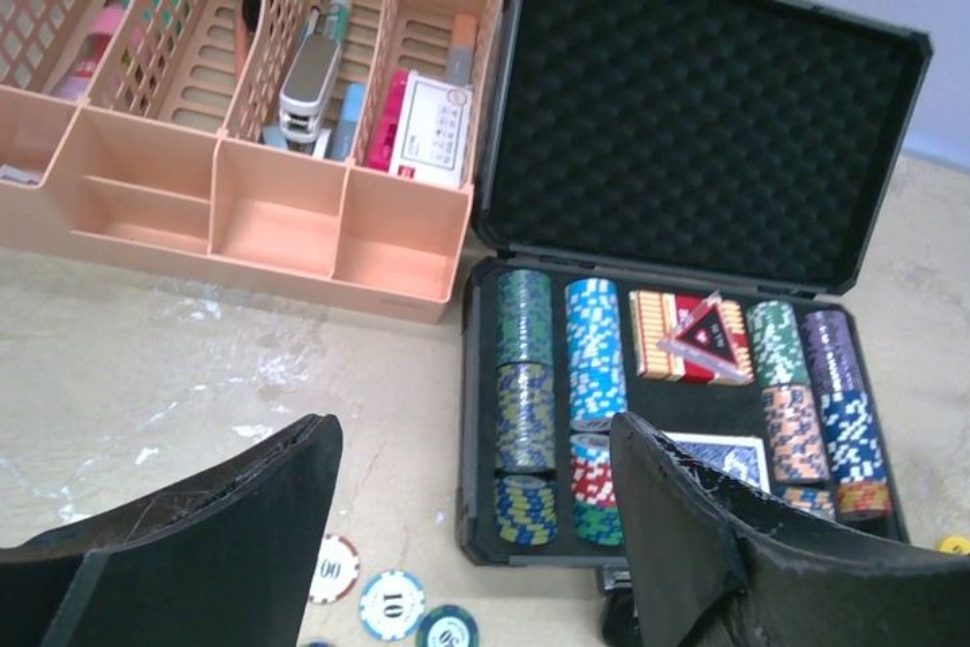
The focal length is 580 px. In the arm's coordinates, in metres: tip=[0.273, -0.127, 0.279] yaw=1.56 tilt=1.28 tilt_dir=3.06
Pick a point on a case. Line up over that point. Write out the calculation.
Case: pixel (698, 117)
Going straight down, the gripper lands at: (387, 532)
Gap right in the image ≈ 0.198 m
Gap up in the image ≈ 0.293 m
Image right, in the arm's axes = (cos(yaw), sin(yaw)) = (cos(1.56), sin(1.56)) = (0.011, 1.000)
Image up, in the arm's axes = (-sin(yaw), cos(yaw)) = (-1.000, 0.011)
Move = gap right × image right + gap up × image up = 0.198 × (0.011, 1.000) + 0.293 × (-1.000, 0.011) = (-0.291, 0.201) m
New position = tip + move = (0.273, -0.127) + (-0.291, 0.201) = (-0.018, 0.074) m
Length of the move = √((-0.291)² + 0.201²) = 0.354 m
Lined up before moving (within 0.02 m)? 0.354 ≥ 0.02, so no
